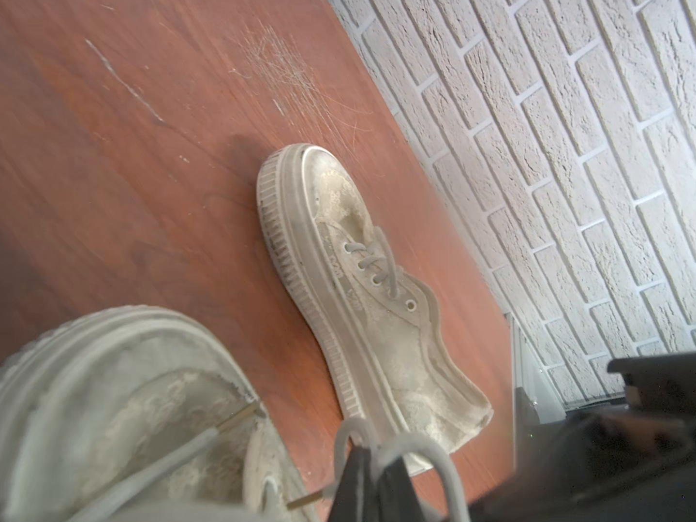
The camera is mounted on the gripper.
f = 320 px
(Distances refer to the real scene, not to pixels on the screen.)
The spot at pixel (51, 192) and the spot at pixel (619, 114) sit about 70.1 cm from each other.
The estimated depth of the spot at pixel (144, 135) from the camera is 20.9 cm.
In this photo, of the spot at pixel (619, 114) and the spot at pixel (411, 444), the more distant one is the spot at pixel (619, 114).
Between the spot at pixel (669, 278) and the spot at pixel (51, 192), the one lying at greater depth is the spot at pixel (669, 278).
